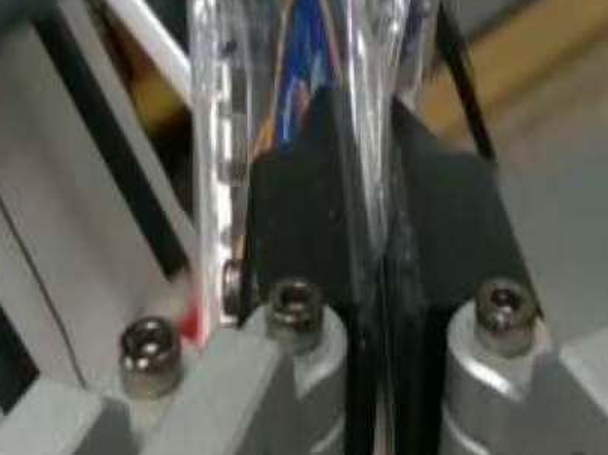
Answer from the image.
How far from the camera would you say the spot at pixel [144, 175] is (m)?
Approx. 1.349 meters.

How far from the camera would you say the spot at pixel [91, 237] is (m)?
Approx. 1.191 meters.

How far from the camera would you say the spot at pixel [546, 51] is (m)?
Approx. 2.690 meters.

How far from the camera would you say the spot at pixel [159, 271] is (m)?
Approx. 1.381 meters.

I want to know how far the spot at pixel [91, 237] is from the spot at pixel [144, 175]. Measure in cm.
Approx. 18.5 centimeters.

